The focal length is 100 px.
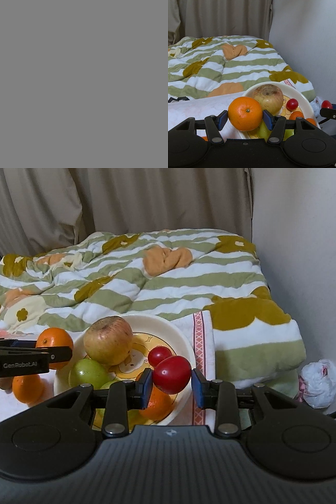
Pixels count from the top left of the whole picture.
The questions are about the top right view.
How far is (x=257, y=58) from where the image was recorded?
73.1 centimetres

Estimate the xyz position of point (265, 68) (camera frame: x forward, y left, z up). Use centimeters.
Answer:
(65.2, -8.9, 10.2)

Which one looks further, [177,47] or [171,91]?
[177,47]

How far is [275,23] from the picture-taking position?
0.975 metres

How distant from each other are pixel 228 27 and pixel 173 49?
0.728 metres

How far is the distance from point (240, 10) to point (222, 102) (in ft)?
3.858

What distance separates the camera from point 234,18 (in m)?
1.004

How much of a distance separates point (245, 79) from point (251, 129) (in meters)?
0.400

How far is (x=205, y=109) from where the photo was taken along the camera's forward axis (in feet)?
0.717

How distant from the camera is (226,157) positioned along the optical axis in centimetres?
4.2

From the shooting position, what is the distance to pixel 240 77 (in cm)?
54.5

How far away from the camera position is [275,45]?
1086 mm

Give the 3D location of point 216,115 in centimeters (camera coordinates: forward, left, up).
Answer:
(21.3, 8.4, -7.4)

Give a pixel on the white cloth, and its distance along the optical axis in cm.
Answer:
(187,110), 20.6 cm

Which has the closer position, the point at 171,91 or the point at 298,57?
the point at 171,91

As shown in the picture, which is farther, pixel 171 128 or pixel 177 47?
pixel 177 47

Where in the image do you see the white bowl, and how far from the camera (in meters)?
(302, 96), 0.247 meters

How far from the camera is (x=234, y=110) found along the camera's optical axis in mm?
135

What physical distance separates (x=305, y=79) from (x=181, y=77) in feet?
2.456
